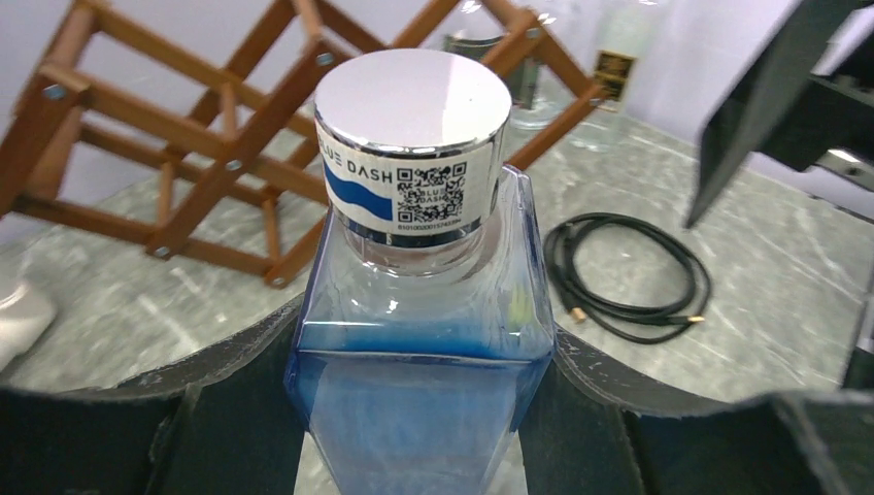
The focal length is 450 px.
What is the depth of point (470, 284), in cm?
9.2
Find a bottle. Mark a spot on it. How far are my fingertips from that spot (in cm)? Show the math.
Where the fingertips would meet: at (417, 302), depth ≈ 14.9 cm
Bottle: at (426, 335), depth ≈ 8.6 cm
Forward = object depth - fingertip depth = 8.6 - 14.9 = -6.3 cm
Right of the fingertips ≈ 0.4 cm
Down from the fingertips ≈ -0.1 cm
Distance = √(forward² + right² + down²) = √((-6.3)² + 0.4² + (-0.1)²) = 6.3 cm
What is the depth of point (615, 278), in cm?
46.1
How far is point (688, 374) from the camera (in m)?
0.393
